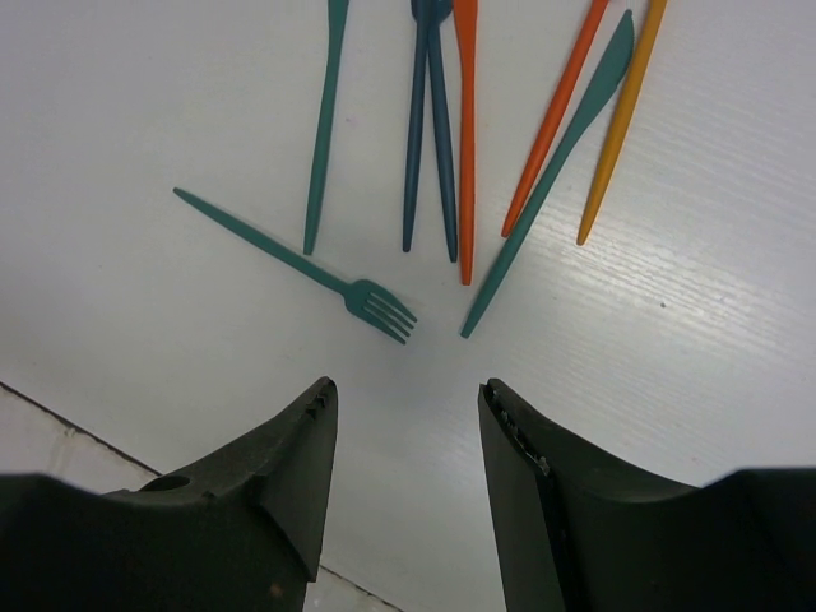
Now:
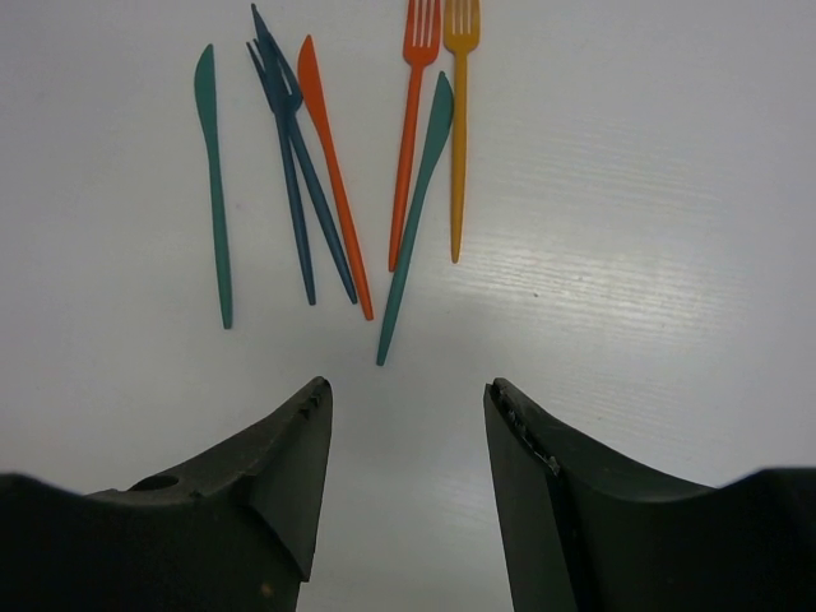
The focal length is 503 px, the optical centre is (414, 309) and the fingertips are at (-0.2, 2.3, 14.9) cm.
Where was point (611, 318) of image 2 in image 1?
[744, 353]
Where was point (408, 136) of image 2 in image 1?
[567, 83]
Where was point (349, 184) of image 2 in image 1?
[482, 126]
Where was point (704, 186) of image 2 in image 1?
out of view
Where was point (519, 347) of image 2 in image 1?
[625, 357]
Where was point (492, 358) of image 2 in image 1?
[589, 362]
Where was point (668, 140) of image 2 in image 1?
out of view
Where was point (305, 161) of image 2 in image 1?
[438, 86]
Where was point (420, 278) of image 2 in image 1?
[534, 252]
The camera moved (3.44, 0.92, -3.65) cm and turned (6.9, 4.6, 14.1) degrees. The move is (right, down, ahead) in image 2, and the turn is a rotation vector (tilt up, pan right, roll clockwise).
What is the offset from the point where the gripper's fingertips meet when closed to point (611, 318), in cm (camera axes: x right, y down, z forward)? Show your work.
Same point in image 1: (744, 353)
Lens distortion: small
With the camera's turn undone = (744, 353) rotated by (-6.9, -4.6, -14.1) degrees = (700, 336)
Disparity in x = 700 - 611 = 89 px
Pixels from centre = 700 - 414 = 286 px
Depth = (focal length * move right - pixels from centre * move ahead) / disparity = (503 * 3.44 - 286 * (-3.65)) / 89 = (1730.32 - (-1043.9)) / 89 = 2774.22 / 89 = 31.2 cm
Right of the camera = (x - centre x) * depth / focal length = (611 - 414) * 31.2 / 503 = 12.2 cm
Down from the camera = (y - centre y) * depth / focal length = (318 - 309) * 31.2 / 503 = 0.6 cm
Offset = (right, down, depth) - fingertips = (12.2, 0.6, 31.2) - (-0.2, 2.3, 14.9) = (12.4, -1.7, 16.3) cm
If I closed now, would that point be between the fingertips? no
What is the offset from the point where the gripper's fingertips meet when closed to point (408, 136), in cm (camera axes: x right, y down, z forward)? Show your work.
Same point in image 1: (567, 83)
Lens distortion: small
With the camera's turn undone = (567, 83) rotated by (-6.9, -4.6, -14.1) degrees = (470, 132)
Disparity in x = 470 - 408 = 62 px
Pixels from centre = 470 - 414 = 56 px
Depth = (focal length * move right - pixels from centre * move ahead) / disparity = (503 * 3.44 - 56 * (-3.65)) / 62 = (1730.32 - (-204.4)) / 62 = 1934.72 / 62 = 31.2 cm
Right of the camera = (x - centre x) * depth / focal length = (408 - 414) * 31.2 / 503 = -0.4 cm
Down from the camera = (y - centre y) * depth / focal length = (136 - 309) * 31.2 / 503 = -10.7 cm
Offset = (right, down, depth) - fingertips = (-0.4, -10.7, 31.2) - (-0.2, 2.3, 14.9) = (-0.2, -13.0, 16.3) cm
If I closed now, would that point be between the fingertips? no
